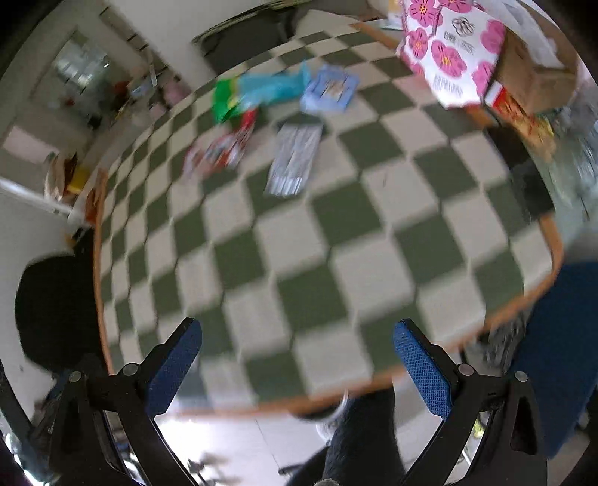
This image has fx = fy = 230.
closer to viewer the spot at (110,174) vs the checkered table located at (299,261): the checkered table located at (299,261)
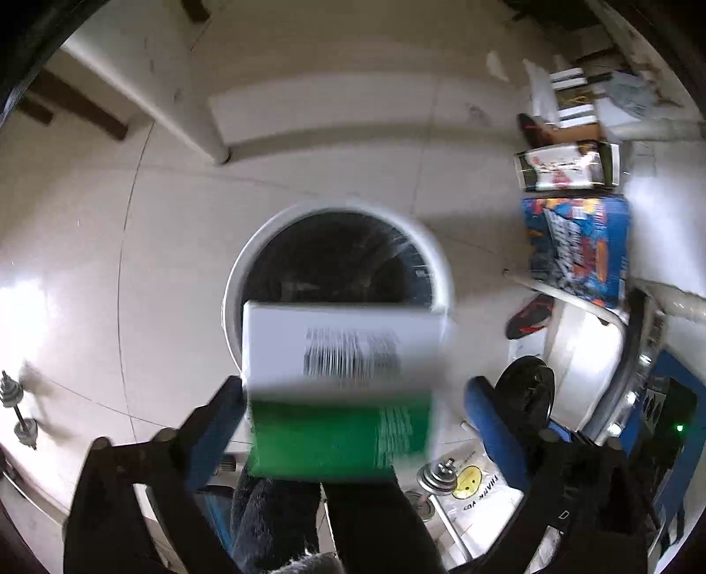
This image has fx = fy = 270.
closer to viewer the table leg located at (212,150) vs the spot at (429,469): the table leg located at (212,150)
